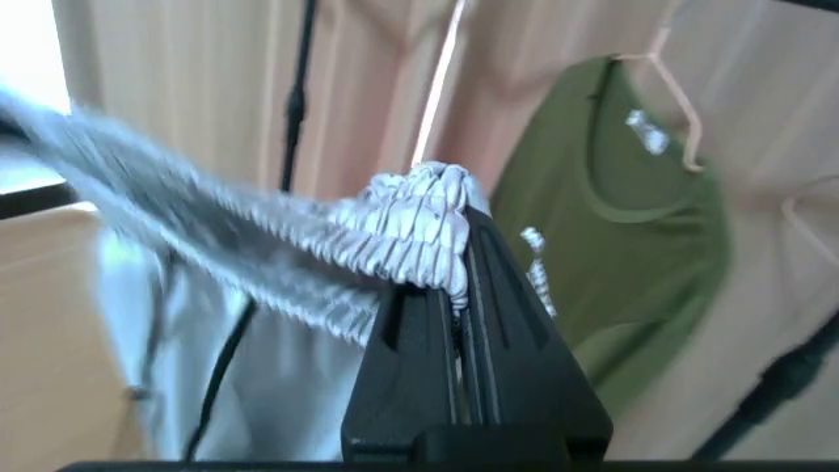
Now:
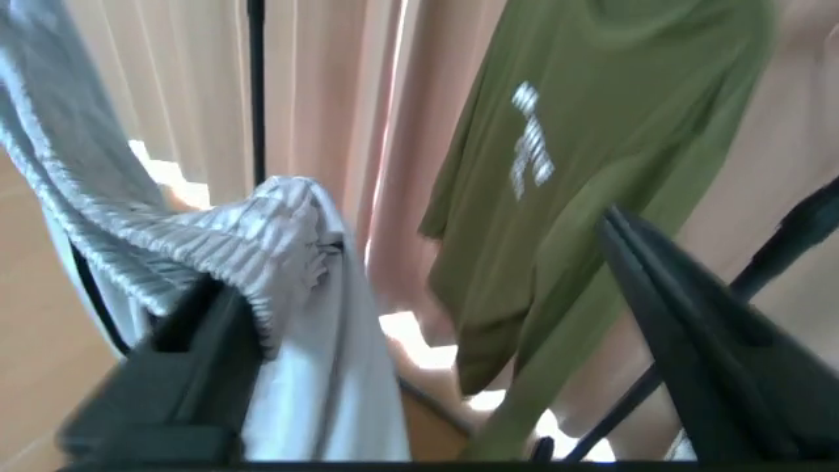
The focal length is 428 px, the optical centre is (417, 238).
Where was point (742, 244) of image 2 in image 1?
[727, 373]
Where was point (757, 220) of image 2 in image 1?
[739, 353]
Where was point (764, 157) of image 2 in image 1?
[741, 298]
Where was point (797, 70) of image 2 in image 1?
[762, 229]
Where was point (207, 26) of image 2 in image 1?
[239, 136]
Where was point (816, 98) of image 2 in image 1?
[780, 254]
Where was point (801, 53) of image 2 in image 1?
[764, 217]
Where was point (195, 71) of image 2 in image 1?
[221, 171]
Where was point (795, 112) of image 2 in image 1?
[764, 263]
